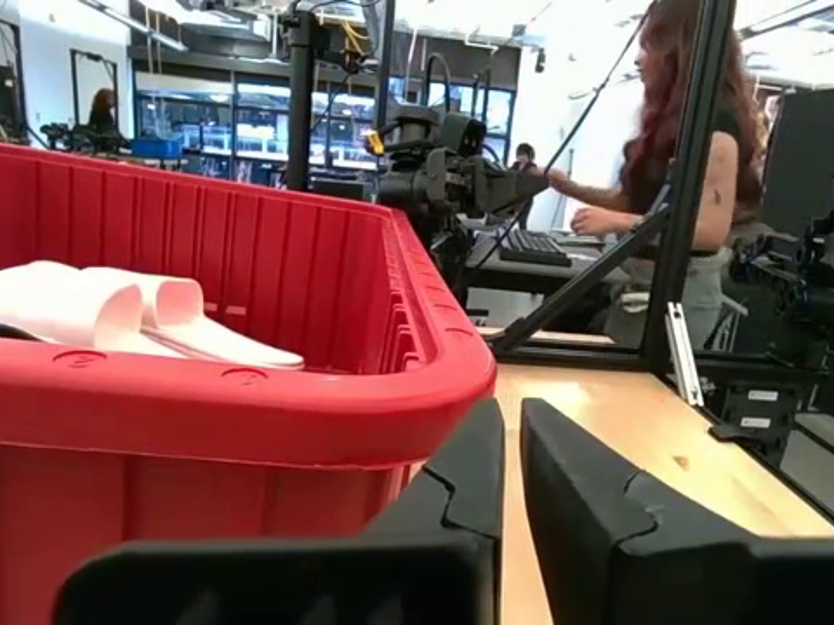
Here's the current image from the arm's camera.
Going 10 centimeters along the direction the fingers point: short of the pink slide near (x=80, y=311) still? Return a boolean.
Answer: True
how much do we translate the arm in the plane at right angles to the fingers to target the bin near (x=46, y=492)
Answer: Left 10.7 centimeters, down 2.8 centimeters.
Tell me the along-axis distance from the gripper's tips to the bin near (x=46, y=492).
Answer: 1.2 centimeters.
Checking alignment with the pink slide near (x=80, y=311): does the arm go left or right?
Answer: Left.
